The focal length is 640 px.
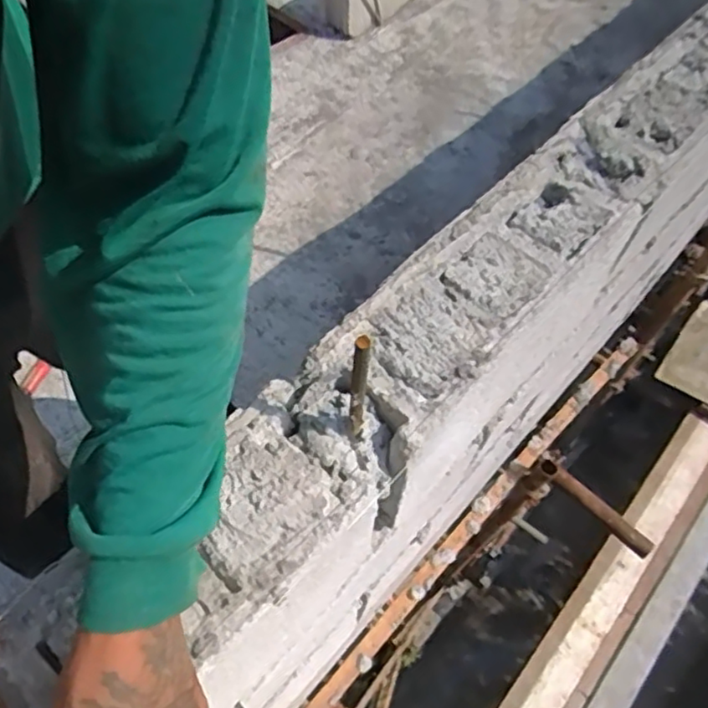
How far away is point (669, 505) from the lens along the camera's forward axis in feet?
6.837

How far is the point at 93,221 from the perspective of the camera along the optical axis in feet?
1.028

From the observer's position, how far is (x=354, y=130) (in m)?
1.617

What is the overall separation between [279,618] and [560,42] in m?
1.794

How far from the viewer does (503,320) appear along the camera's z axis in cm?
57.6

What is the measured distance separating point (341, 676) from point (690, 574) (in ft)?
4.317

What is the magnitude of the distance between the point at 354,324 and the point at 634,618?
178.2 centimetres

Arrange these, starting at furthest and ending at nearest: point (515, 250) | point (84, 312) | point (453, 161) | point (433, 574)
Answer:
point (453, 161) > point (433, 574) > point (515, 250) > point (84, 312)

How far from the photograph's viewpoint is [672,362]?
2360mm

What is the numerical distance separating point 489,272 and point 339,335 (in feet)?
0.536

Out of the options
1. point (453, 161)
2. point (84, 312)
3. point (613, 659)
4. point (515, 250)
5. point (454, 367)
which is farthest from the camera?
point (613, 659)

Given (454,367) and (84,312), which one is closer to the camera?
(84,312)

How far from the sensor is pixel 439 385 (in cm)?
53.5

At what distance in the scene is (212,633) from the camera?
42.0cm

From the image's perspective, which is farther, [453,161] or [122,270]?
[453,161]

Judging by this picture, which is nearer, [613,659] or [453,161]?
[453,161]

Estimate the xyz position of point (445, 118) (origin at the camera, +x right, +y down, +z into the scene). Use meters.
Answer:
(0.232, -0.595, 1.645)

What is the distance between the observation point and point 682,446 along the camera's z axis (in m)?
2.255

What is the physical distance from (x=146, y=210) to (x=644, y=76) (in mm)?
701

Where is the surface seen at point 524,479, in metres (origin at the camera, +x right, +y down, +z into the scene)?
(0.405, 0.300, 1.500)

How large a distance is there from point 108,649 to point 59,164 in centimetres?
24.2

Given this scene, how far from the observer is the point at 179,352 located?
304 mm

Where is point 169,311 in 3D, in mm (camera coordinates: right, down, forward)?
(-85, -19, 297)
